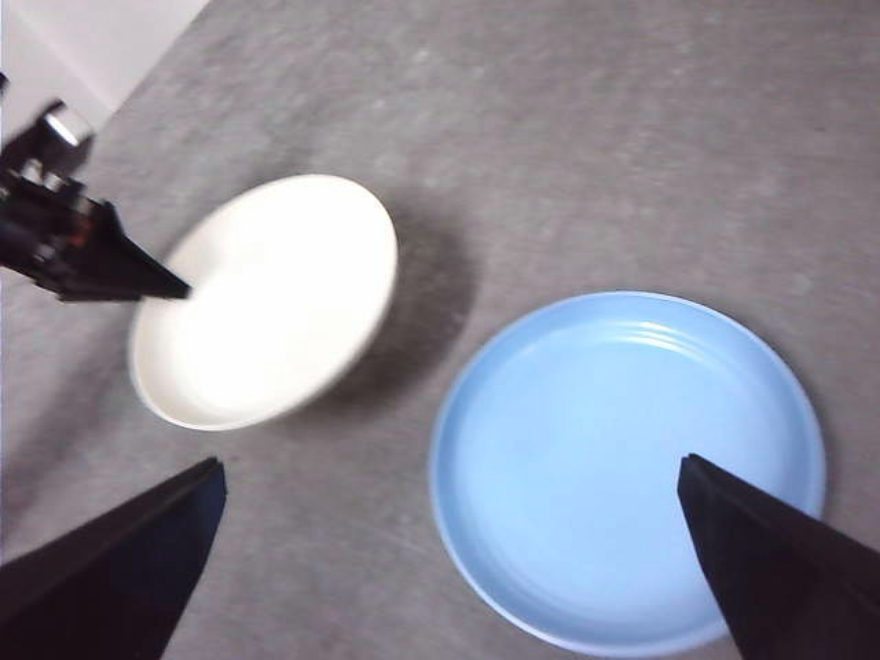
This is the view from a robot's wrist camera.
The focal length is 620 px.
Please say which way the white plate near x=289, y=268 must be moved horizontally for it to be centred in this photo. Right
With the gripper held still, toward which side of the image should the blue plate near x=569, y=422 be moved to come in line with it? Left
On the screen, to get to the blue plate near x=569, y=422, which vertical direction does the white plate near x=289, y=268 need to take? Down
